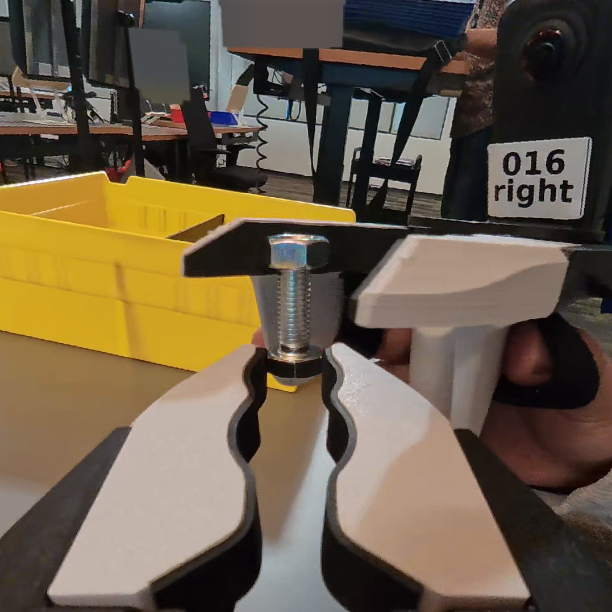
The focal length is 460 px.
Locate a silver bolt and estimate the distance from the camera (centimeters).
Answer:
(295, 301), 12.8 centimeters

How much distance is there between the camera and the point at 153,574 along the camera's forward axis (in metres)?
0.059

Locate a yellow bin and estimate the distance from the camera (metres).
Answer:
[104, 289], 0.326 metres

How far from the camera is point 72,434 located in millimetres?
262

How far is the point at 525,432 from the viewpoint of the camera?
0.185 m

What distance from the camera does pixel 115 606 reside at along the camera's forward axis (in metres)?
0.055

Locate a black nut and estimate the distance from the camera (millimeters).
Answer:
(292, 367), 131 millimeters

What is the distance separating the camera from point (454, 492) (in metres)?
0.075

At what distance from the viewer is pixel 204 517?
0.069 meters

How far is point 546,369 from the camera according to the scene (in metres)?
0.130
